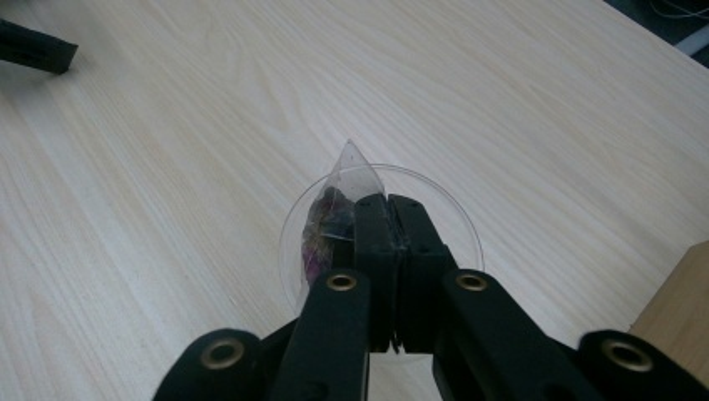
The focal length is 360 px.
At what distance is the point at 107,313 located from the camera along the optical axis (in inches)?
7.55

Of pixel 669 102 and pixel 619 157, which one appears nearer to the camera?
pixel 619 157

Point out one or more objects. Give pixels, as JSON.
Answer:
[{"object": "clear pyramid tea bag", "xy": [333, 214]}, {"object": "clear plastic cup", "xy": [455, 218]}]

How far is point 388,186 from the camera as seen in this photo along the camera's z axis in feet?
0.807

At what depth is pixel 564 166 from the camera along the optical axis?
0.269 m

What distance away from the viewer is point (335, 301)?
0.067 meters

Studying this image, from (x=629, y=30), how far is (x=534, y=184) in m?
0.229

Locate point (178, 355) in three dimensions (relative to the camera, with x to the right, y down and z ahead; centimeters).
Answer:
(-9.1, 8.0, 18.7)

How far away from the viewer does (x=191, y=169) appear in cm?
23.6

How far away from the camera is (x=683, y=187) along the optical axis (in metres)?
0.272

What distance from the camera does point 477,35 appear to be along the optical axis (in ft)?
1.066

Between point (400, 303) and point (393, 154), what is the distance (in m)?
0.185

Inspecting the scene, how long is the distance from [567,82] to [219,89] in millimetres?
287

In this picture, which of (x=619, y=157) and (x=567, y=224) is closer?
(x=567, y=224)

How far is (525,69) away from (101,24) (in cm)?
35.3

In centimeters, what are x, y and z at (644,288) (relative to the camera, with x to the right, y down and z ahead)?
(18.7, 5.7, 23.2)

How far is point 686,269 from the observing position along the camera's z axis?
22.7 centimetres

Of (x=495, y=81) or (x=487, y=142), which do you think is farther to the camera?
(x=495, y=81)
